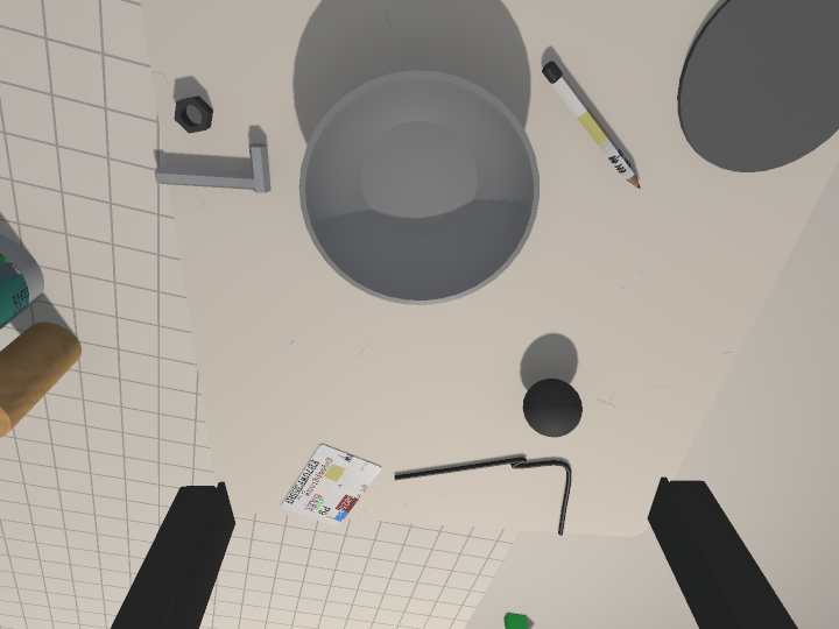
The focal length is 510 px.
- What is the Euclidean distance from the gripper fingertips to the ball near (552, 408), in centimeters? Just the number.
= 24.5
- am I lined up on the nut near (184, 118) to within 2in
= no
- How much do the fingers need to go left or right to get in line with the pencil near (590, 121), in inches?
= 3.4 right
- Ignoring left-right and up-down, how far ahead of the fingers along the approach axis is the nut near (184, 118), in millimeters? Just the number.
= 215
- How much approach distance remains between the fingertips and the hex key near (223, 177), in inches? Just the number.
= 8.3
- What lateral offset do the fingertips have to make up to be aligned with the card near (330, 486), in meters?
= 0.075 left
